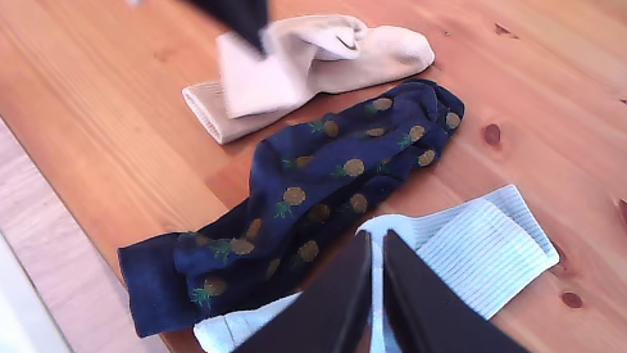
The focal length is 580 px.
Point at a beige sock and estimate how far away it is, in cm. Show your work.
Pixel: (323, 53)
Endpoints: (187, 102), (393, 27)
Apparent size = sqrt((393 - 187)^2 + (102 - 27)^2) = 219 px
True size ≈ 19.8 cm
Depth = focal length * true size / apparent size = 580 * 19.8 / 219 = 52.4 cm
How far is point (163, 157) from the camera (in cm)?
47.0
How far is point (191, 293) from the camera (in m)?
0.362
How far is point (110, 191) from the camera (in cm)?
44.8
